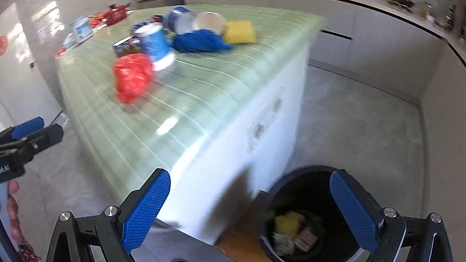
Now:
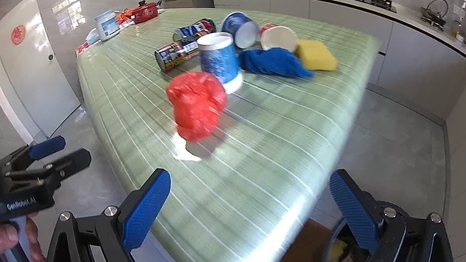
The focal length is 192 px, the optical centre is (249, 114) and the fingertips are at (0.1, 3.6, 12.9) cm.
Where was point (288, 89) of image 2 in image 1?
[208, 60]
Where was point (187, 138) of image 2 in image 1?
[124, 101]
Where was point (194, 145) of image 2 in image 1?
[128, 106]
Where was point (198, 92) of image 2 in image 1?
[131, 67]
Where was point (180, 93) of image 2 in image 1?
[119, 68]
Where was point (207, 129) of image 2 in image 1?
[136, 91]
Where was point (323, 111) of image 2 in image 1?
[229, 72]
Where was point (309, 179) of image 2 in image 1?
[204, 121]
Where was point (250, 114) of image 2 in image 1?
[172, 81]
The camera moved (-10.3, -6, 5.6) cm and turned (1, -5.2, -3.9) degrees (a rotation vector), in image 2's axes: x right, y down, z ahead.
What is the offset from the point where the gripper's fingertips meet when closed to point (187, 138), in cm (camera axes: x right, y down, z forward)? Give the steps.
Match in image 1: (124, 101)
Lens distortion: too large to triangulate
Depth by eye ≈ 22.5 cm
Right of the camera ≈ -7.7 cm
Down from the camera ≈ 2.9 cm
From the fingertips = (right, down, depth) - fingertips = (-7.7, 2.9, 22.5) - (0.1, 3.6, 12.9) = (-7.8, -0.7, 9.6) cm
Between the fingers? no
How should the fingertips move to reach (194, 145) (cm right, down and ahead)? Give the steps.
Match in image 1: (128, 106)
Lens distortion: too large to triangulate
Depth by eye ≈ 23.2 cm
Right of the camera ≈ -7.0 cm
Down from the camera ≈ 3.9 cm
From the fingertips = (right, down, depth) - fingertips = (-7.0, 3.9, 23.2) - (0.1, 3.6, 12.9) = (-7.1, 0.3, 10.3) cm
Between the fingers? no
